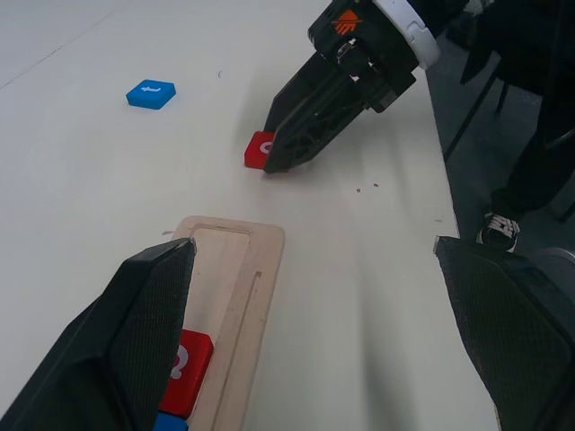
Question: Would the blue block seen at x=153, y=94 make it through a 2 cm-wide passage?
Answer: No.

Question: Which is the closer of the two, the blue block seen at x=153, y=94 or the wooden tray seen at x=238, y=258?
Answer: The wooden tray is closer to the camera.

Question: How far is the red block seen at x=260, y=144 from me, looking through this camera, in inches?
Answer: Maybe 9.5 in.

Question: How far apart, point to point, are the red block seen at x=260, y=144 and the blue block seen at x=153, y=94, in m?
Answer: I'd say 0.119 m.

